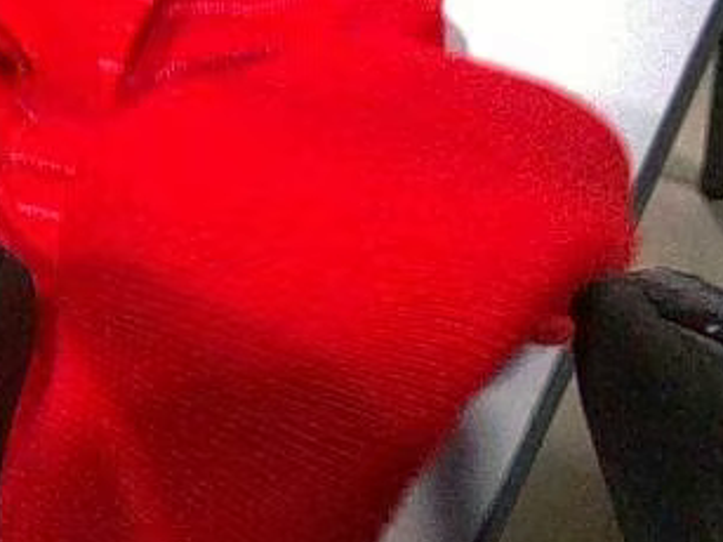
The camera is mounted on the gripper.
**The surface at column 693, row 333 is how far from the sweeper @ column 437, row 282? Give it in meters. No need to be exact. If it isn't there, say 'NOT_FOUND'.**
NOT_FOUND

